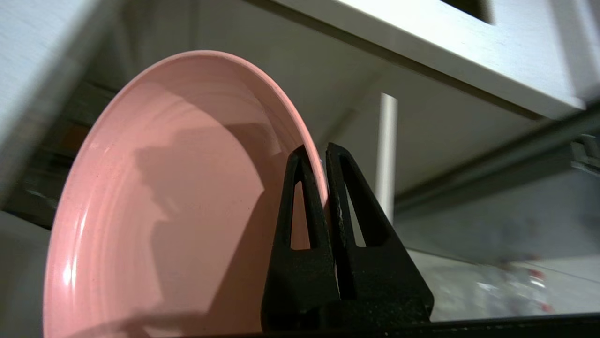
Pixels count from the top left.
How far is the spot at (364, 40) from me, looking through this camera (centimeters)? ~43.6 cm.
